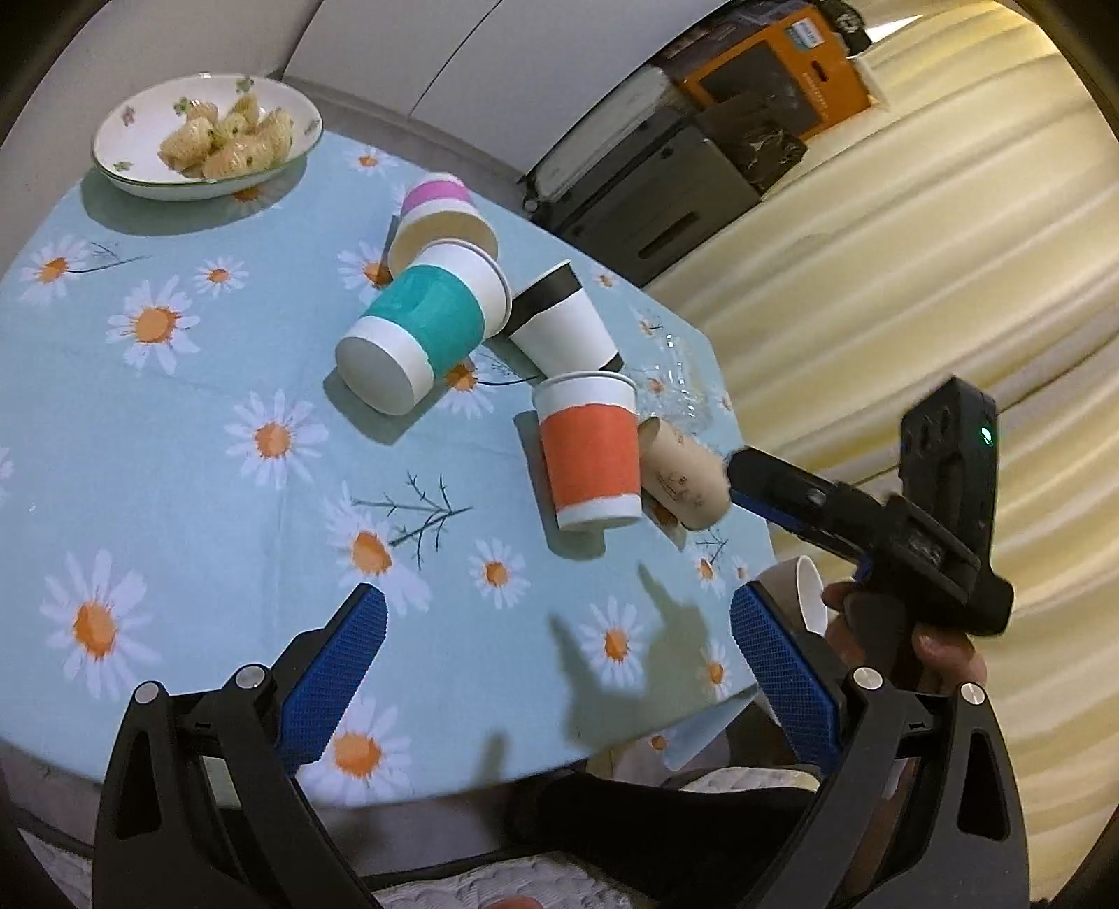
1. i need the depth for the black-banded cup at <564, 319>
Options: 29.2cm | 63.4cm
29.2cm
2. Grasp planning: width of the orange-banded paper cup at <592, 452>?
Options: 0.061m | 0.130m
0.061m
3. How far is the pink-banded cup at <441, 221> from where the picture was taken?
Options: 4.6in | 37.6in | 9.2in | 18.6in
9.2in
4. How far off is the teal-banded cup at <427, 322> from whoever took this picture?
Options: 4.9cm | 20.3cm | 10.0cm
20.3cm
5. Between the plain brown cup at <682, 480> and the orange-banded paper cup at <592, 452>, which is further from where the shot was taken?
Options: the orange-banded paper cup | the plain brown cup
the plain brown cup
